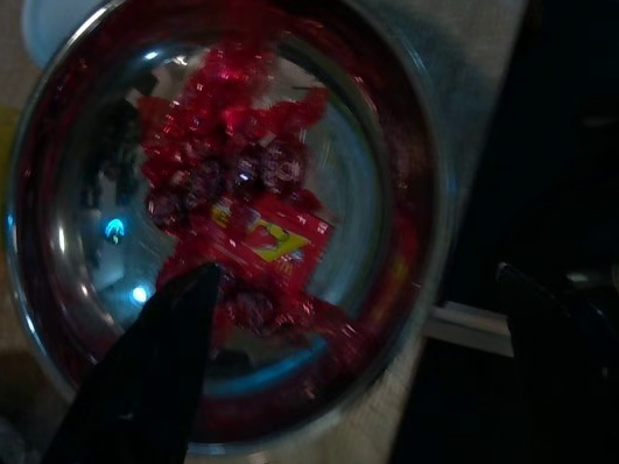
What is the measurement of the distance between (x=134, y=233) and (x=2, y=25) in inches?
8.61

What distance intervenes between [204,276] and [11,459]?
0.246 m

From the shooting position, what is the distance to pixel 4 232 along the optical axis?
0.222 meters

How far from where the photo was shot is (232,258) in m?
0.235

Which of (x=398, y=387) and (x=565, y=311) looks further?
(x=398, y=387)

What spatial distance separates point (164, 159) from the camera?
0.249 meters

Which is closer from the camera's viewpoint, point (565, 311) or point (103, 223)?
point (565, 311)

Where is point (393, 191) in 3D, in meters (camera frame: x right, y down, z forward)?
(0.038, -0.018, 0.214)

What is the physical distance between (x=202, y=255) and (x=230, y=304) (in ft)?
0.093

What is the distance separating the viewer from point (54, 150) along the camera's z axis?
0.236 meters

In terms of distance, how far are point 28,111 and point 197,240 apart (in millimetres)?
94

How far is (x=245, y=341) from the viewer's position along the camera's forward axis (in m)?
0.232

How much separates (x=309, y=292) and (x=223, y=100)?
0.344 feet

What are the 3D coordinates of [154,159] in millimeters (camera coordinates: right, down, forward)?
(-80, -38, 250)

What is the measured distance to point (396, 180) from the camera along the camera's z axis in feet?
0.699

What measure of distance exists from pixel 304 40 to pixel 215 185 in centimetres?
8.3

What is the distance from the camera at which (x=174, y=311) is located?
0.272 feet

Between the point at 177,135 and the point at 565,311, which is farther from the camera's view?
the point at 177,135

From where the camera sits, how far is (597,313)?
78mm

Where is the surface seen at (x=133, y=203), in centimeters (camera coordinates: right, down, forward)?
(-9.3, -1.5, 25.5)

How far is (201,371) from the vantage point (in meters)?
0.096
